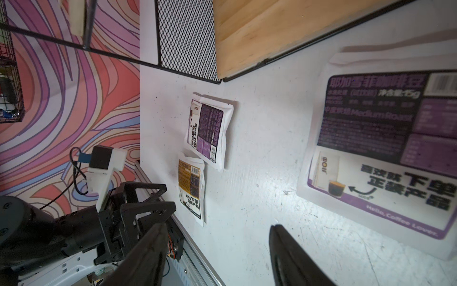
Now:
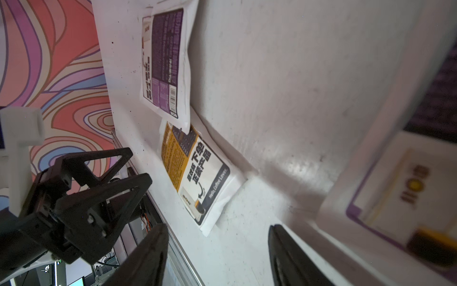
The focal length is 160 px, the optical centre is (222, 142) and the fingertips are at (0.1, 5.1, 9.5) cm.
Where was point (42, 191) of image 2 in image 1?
[111, 200]
